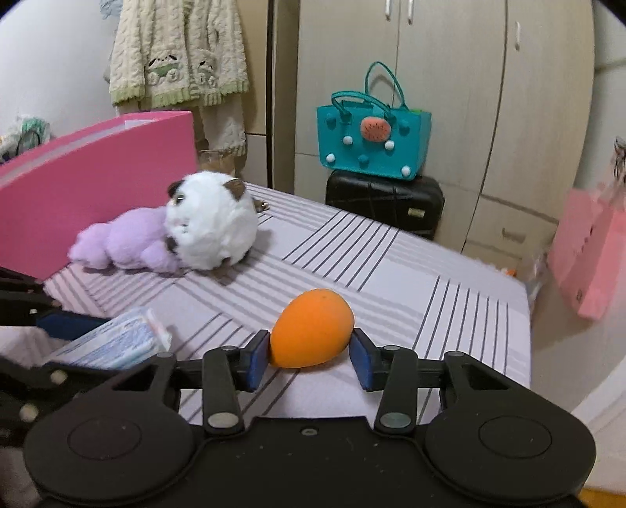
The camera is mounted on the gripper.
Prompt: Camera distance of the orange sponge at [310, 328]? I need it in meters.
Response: 0.139 m

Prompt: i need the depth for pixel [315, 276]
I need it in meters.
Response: 0.234 m

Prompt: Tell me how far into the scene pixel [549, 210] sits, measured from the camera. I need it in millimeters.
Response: 744 mm

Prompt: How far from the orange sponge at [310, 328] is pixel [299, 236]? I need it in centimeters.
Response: 15.4 cm

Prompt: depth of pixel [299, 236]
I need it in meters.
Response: 0.280 m

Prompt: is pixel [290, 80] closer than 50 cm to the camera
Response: no

